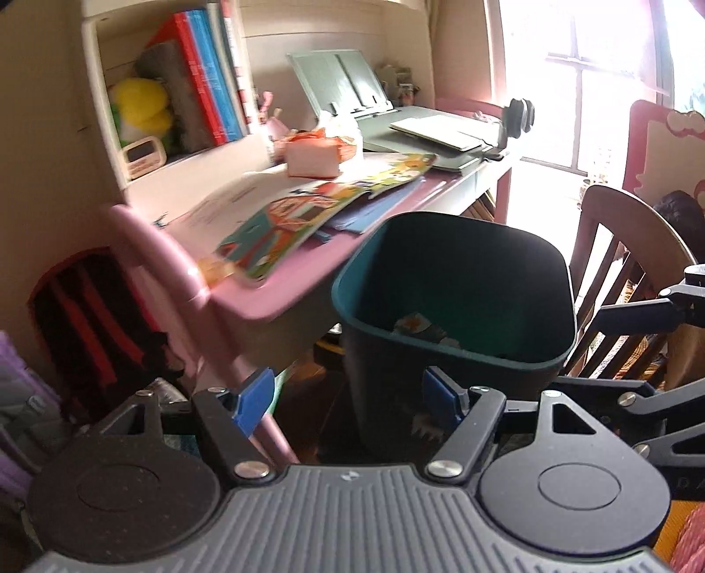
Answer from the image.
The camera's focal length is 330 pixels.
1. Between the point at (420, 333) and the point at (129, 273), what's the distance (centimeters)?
60.8 cm
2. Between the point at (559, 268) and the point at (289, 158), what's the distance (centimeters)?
40.1 cm
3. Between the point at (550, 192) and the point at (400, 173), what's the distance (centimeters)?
254.6 cm
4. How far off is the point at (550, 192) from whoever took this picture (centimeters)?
233.7 cm
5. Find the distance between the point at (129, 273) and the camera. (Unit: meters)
0.606 m
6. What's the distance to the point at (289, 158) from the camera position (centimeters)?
46.9 cm
